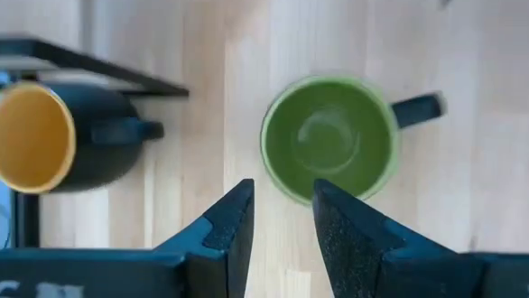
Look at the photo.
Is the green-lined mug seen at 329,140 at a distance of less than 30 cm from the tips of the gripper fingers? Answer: Yes
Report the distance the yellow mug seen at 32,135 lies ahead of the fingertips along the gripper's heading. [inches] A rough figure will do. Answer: 6 in from the fingertips.
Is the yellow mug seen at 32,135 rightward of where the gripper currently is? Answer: No
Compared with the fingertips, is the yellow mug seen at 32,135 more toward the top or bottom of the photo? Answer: The yellow mug seen at 32,135 is closer to the top edge than the fingertips.
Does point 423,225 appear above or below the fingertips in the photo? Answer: In the photo, point 423,225 is below the fingertips.
